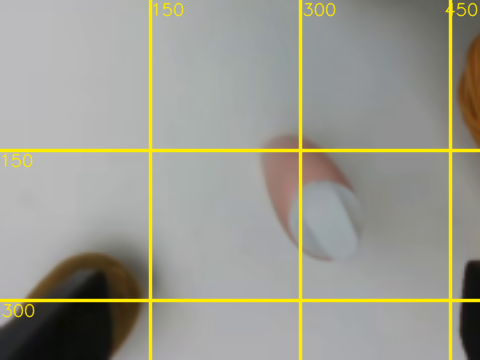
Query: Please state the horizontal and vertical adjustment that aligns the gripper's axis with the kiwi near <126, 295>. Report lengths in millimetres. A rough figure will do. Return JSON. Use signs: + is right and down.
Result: {"right_mm": -76, "down_mm": 89}
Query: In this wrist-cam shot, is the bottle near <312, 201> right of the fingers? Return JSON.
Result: {"result": true}
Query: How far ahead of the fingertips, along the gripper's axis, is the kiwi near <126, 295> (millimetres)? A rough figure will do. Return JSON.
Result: {"result_mm": 117}
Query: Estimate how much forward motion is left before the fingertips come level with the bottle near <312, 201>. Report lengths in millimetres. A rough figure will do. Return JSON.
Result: {"result_mm": 82}
